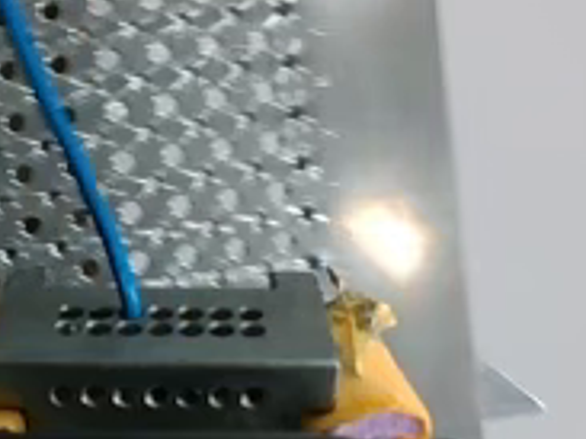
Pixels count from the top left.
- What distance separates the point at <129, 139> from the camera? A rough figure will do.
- 0.39 m
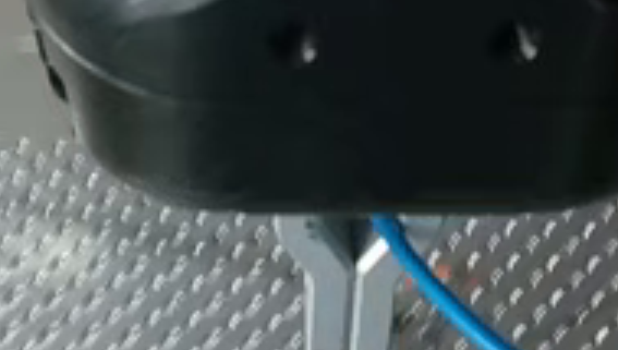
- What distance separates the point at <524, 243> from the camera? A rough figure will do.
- 0.51 m
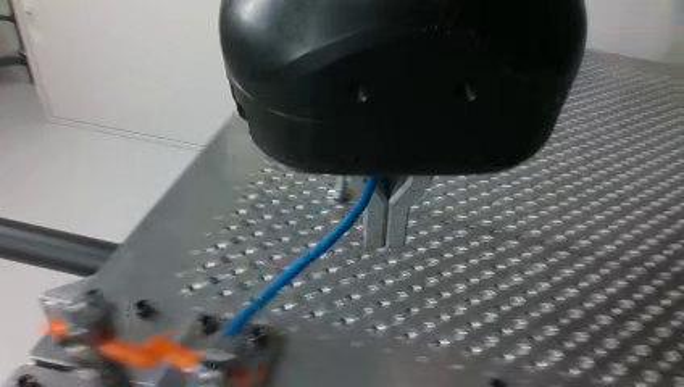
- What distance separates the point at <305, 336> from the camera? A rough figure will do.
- 0.30 m
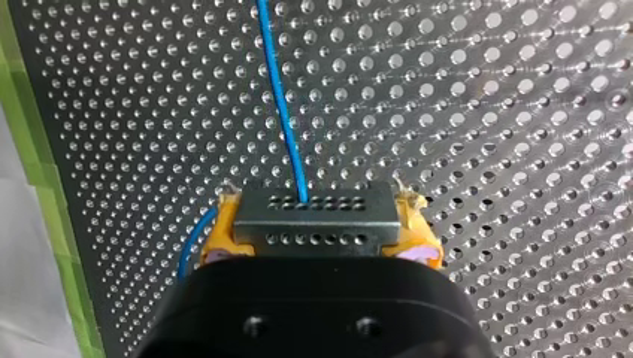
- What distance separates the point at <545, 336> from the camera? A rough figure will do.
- 0.36 m
